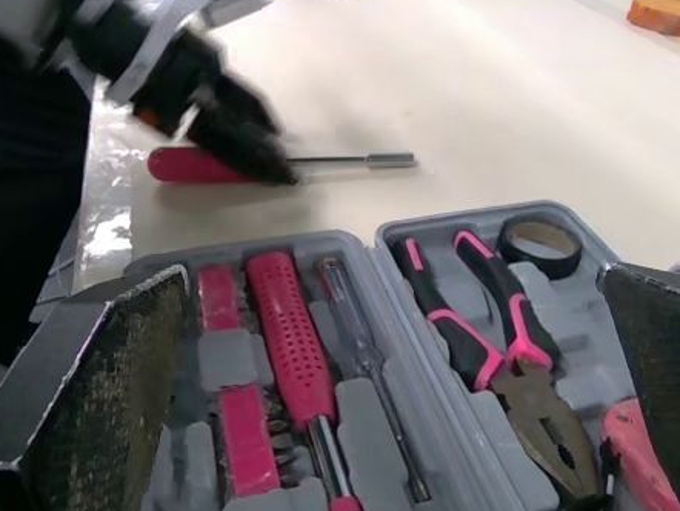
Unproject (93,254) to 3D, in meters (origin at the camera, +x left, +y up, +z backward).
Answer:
(0.139, 0.001, -0.335)

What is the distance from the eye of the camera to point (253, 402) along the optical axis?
237 mm

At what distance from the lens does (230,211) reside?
1.187ft

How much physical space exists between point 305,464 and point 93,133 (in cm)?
33.0

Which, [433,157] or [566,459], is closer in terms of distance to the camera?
[566,459]

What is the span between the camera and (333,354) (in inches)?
10.49

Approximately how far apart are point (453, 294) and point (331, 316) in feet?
0.20

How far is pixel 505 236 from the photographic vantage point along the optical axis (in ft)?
1.04

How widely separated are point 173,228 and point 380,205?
0.12m

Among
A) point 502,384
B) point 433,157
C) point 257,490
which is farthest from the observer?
point 433,157

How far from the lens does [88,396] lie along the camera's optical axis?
65 mm

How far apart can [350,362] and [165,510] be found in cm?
9.5

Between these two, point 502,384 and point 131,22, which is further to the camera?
point 131,22

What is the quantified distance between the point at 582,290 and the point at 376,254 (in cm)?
10.4

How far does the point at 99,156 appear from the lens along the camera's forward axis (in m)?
0.42

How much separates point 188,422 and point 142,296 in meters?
0.17

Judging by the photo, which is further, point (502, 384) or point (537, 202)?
point (537, 202)

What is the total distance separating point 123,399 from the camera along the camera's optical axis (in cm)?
7.3

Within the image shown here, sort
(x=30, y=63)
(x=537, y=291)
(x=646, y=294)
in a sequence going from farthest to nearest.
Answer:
(x=30, y=63)
(x=537, y=291)
(x=646, y=294)

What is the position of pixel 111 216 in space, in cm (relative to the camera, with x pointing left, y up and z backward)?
(13.9, 2.4, -36.0)

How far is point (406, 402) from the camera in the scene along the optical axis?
9.51 inches

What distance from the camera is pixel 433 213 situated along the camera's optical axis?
1.186ft

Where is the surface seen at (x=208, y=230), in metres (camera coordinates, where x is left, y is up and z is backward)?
(0.077, 0.015, -0.349)
